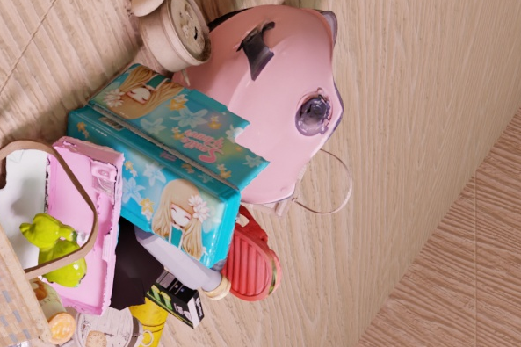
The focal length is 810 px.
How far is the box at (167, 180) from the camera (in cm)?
88.5
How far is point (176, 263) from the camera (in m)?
0.96
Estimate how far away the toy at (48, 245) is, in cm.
87.2
